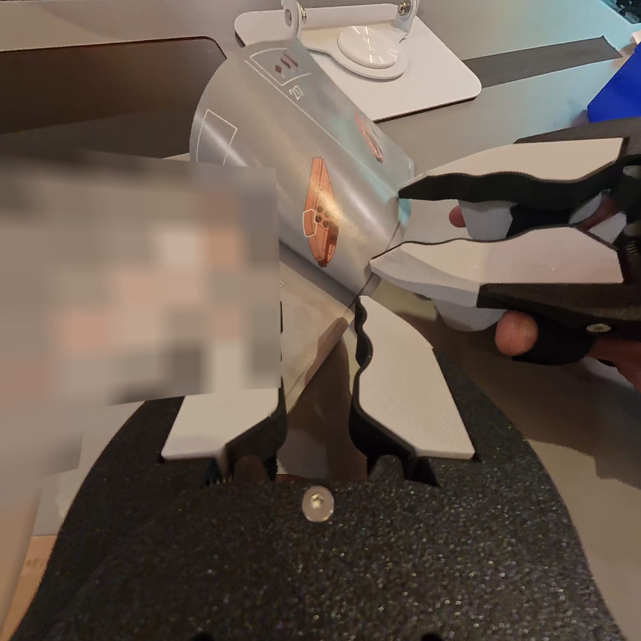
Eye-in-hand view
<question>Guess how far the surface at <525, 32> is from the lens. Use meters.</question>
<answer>Looking through the camera, the surface at <525, 32> is about 0.37 meters away.</answer>
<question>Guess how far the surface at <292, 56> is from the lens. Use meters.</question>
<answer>Looking through the camera, the surface at <292, 56> is about 0.16 meters away.</answer>
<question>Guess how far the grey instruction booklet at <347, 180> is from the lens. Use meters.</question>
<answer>Looking through the camera, the grey instruction booklet at <347, 180> is about 0.15 meters away.</answer>
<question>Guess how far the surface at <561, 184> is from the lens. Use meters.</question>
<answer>Looking through the camera, the surface at <561, 184> is about 0.11 meters away.</answer>
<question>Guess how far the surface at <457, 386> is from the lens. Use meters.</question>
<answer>Looking through the camera, the surface at <457, 386> is about 0.08 meters away.</answer>
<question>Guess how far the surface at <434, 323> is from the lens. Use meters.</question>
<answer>Looking through the camera, the surface at <434, 323> is about 0.18 meters away.</answer>
